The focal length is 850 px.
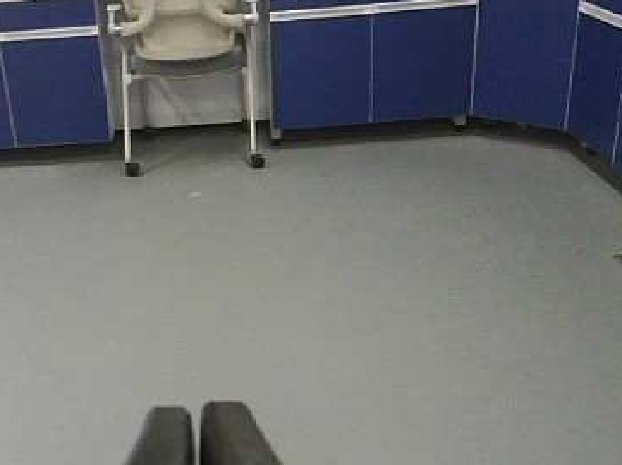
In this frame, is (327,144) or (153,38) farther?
(327,144)

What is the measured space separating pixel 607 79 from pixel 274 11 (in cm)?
118.5

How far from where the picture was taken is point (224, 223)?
273.9 cm

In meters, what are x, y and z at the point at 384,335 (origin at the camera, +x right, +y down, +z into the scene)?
(0.174, 0.249, 2.074)

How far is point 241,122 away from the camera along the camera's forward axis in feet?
12.400

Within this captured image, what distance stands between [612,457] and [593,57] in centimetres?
172.3

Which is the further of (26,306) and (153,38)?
(153,38)

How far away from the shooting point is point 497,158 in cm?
325.4

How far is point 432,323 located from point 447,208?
75.8 centimetres

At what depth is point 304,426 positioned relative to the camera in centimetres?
173.7

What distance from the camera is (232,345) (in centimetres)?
203.3

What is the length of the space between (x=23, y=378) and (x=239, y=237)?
92.0 centimetres

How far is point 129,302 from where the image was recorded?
7.334ft

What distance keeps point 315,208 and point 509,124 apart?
1193 millimetres

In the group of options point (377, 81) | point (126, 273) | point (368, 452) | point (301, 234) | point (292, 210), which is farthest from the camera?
point (377, 81)

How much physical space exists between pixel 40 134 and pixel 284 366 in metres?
1.840

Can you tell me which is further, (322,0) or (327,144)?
(327,144)

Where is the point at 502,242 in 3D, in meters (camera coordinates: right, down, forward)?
(0.549, 0.031, 2.558)

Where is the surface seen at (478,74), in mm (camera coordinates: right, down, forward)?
(642, -615, 3434)

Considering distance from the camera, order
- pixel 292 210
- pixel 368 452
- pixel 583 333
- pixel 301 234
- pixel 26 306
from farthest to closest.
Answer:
pixel 292 210 > pixel 301 234 > pixel 26 306 > pixel 583 333 > pixel 368 452

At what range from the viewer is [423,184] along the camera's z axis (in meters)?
3.018

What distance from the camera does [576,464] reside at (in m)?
1.647

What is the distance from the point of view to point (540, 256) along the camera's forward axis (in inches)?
97.11
